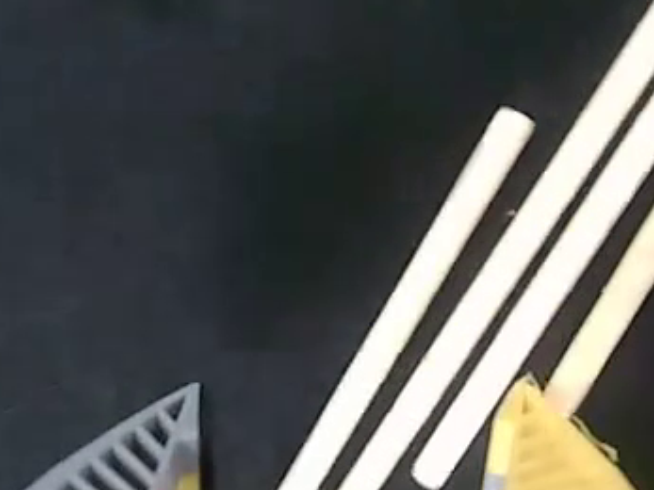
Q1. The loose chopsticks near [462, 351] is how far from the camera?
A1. 14.4 cm

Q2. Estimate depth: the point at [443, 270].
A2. 14.2 cm

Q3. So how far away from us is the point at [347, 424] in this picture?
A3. 14.5 cm

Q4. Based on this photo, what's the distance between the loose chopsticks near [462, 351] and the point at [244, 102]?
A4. 5.4 cm

